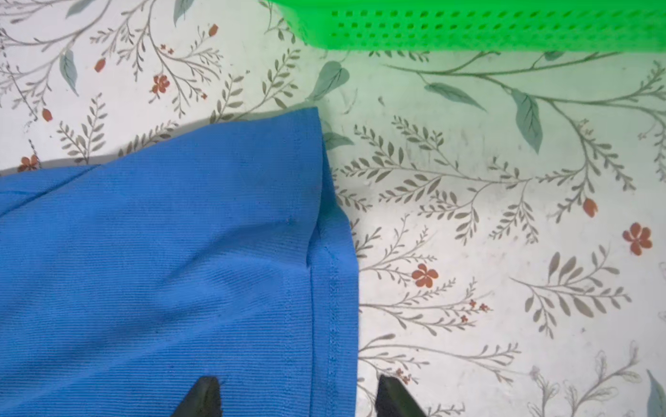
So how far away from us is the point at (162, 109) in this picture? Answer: Depth: 21.1 centimetres.
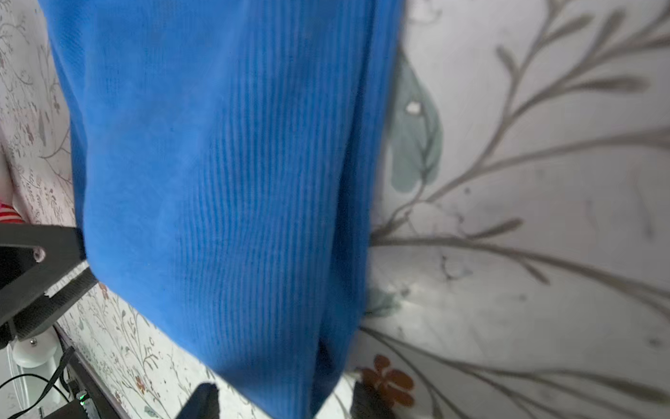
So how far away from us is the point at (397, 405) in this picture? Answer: Depth: 9.1 centimetres.
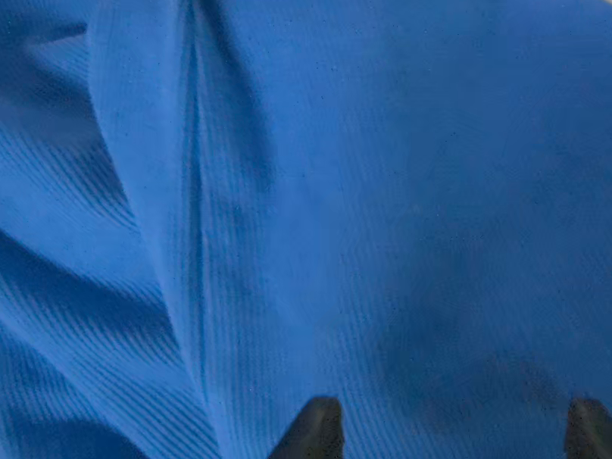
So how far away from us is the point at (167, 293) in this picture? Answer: Depth: 13.9 centimetres.
